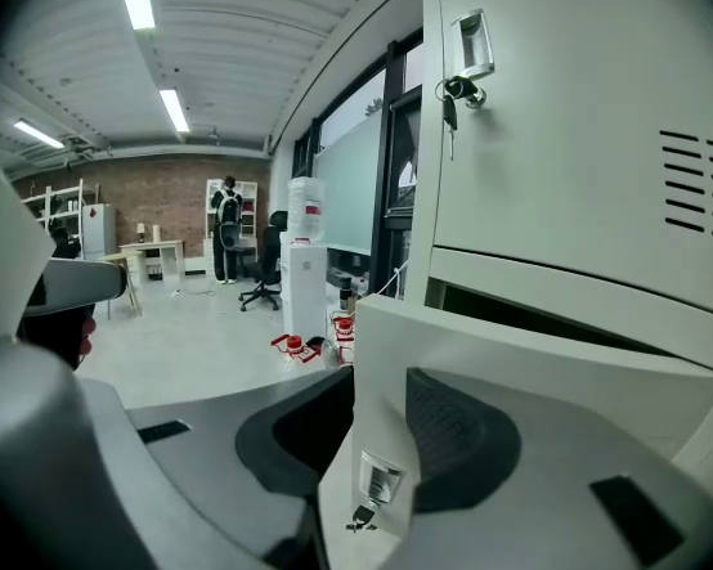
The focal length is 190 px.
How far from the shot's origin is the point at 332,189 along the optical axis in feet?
6.95

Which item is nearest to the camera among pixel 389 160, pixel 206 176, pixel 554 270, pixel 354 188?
pixel 554 270

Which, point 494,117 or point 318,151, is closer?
point 494,117

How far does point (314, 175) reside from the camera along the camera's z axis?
2568 mm

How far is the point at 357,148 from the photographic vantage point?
1625mm

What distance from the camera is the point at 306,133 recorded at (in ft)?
9.03

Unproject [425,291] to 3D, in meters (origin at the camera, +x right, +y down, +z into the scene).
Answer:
(0.072, 0.007, 0.195)

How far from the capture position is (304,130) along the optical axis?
2685mm

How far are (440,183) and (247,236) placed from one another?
168.50 inches

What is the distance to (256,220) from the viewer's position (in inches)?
146.75

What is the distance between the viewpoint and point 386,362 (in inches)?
4.66

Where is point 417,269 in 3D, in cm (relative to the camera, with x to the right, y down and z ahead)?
(6.6, -1.6, 20.1)

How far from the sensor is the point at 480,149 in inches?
4.83

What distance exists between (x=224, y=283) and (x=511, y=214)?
3.96 metres

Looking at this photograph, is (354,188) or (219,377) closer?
(219,377)

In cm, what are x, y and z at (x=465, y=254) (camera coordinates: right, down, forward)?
(9.5, -2.7, 15.3)

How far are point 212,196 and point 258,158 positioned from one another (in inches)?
46.57

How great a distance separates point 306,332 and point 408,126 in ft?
5.64

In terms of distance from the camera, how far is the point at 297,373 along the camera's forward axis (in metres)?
0.79

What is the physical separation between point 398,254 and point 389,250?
0.07 m

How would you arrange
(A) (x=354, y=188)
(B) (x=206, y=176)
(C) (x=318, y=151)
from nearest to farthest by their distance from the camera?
(A) (x=354, y=188) < (C) (x=318, y=151) < (B) (x=206, y=176)

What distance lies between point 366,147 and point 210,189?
347.2 cm

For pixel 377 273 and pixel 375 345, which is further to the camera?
pixel 377 273
